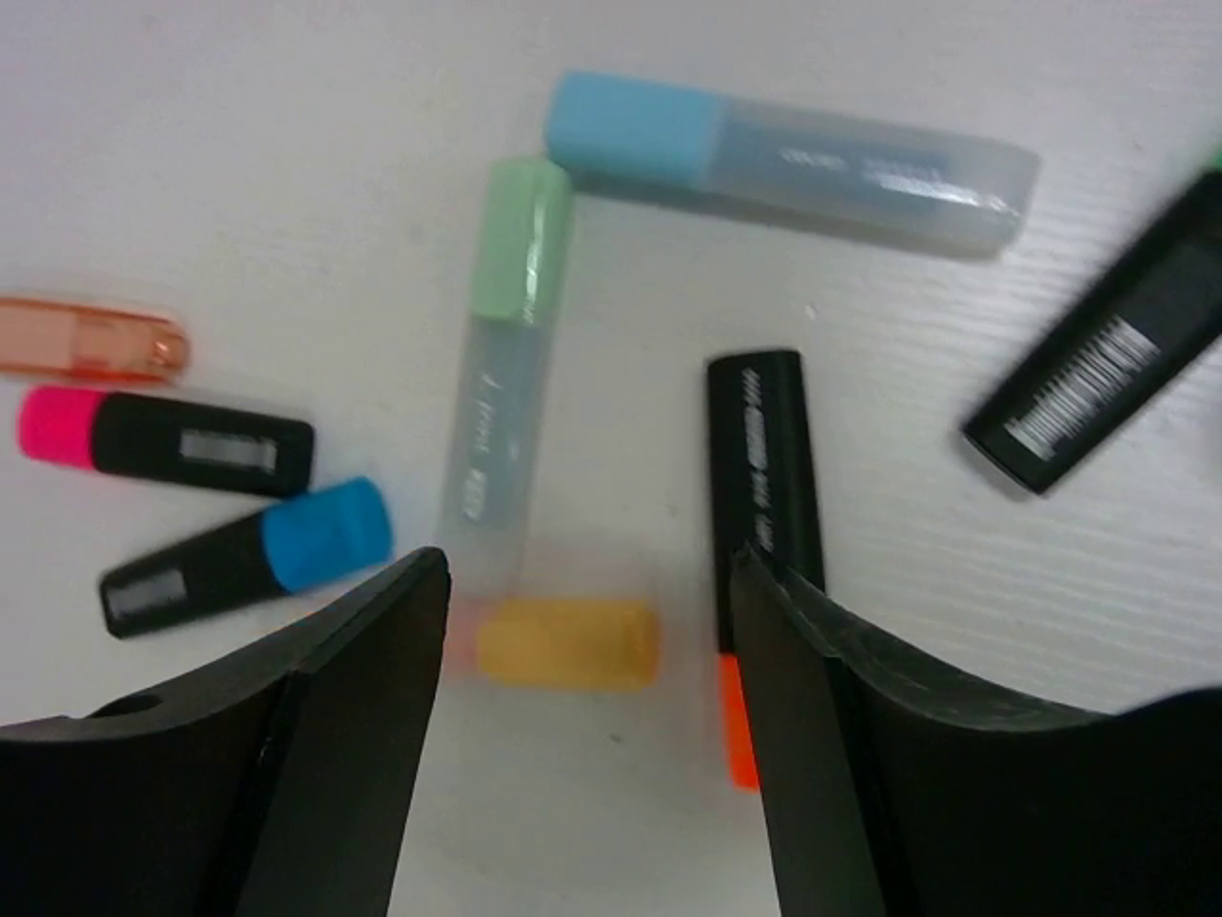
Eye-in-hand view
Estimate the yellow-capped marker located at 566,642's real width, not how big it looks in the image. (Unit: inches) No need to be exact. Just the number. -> 1
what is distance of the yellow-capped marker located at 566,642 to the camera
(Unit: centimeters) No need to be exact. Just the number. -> 19
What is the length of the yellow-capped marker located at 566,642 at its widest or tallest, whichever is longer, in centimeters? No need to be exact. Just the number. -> 5
